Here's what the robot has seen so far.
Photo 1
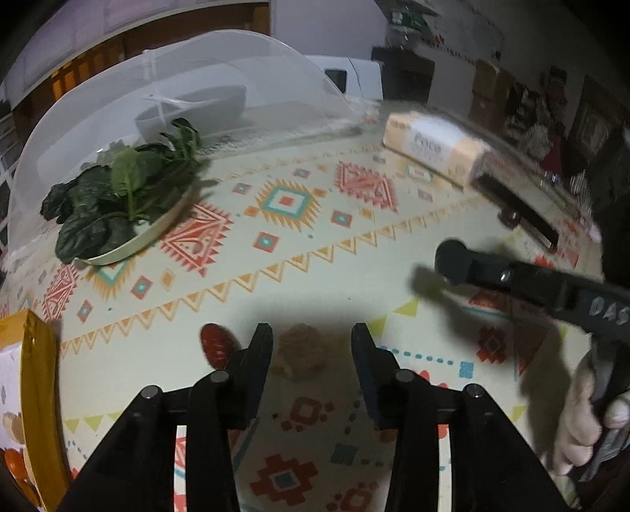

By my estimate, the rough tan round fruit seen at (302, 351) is 13.7 cm from the camera.
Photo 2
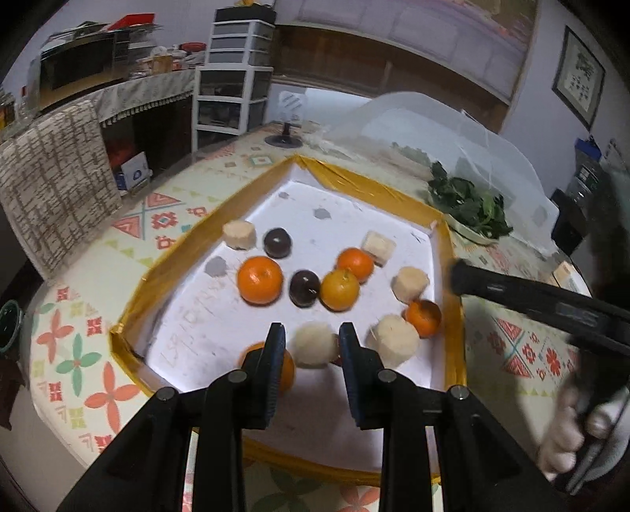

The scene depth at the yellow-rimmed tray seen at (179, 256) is 16.5 cm.
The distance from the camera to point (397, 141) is 48.5 cm.
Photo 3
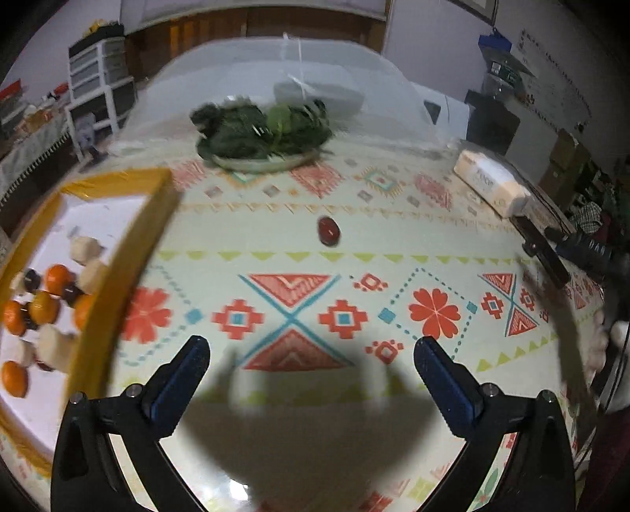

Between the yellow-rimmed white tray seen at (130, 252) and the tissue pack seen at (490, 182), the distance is 49.6 cm.
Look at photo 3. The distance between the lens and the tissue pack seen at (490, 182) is 31.1 cm.
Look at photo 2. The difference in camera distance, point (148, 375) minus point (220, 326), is -5.4 cm.
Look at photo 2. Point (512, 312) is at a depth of 25.5 cm.
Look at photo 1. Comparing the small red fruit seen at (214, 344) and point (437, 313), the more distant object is point (437, 313).
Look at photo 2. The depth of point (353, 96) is 75.8 cm.
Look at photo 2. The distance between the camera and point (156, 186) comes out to 27.4 cm.
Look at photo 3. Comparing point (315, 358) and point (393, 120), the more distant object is point (393, 120).
